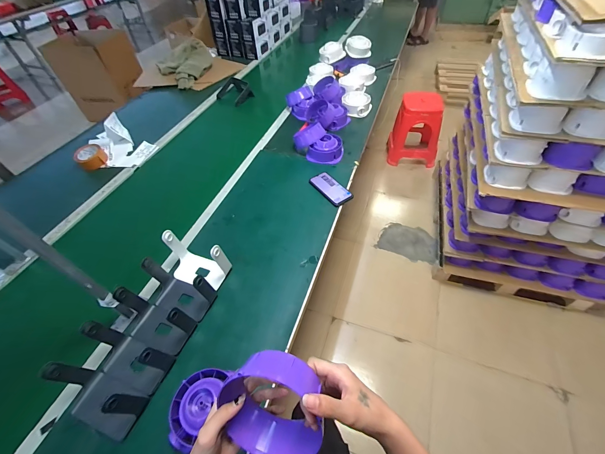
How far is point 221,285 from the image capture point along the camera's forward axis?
0.77 meters

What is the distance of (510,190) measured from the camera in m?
1.06

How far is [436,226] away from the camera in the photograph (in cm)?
186.8

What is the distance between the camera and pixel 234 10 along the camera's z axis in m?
1.81

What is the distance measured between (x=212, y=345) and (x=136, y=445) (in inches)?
8.68

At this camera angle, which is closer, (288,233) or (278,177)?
(288,233)

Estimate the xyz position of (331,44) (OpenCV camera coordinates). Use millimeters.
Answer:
(170, -1084, 1681)

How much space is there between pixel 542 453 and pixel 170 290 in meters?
1.49

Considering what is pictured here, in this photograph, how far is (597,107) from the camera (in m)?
0.79

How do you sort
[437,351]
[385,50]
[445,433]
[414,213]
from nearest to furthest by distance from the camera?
[445,433] < [437,351] < [385,50] < [414,213]

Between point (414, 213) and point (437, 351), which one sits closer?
point (437, 351)

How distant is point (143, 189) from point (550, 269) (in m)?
1.93

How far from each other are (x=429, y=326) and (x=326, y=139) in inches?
42.00

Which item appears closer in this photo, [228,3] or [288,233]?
[288,233]

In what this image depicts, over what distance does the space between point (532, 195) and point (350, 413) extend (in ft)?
3.78

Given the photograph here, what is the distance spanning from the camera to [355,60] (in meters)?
1.70

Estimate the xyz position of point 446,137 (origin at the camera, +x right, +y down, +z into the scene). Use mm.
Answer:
(1238, -766, 2430)

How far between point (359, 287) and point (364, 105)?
982 millimetres

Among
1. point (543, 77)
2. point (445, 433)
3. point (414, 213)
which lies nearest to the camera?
point (543, 77)

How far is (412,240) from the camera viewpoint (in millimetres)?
1844

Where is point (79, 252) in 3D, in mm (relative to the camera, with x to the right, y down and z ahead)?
(-860, 99, 1088)

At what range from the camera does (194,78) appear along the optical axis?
1708 mm

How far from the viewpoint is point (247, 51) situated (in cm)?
191.6
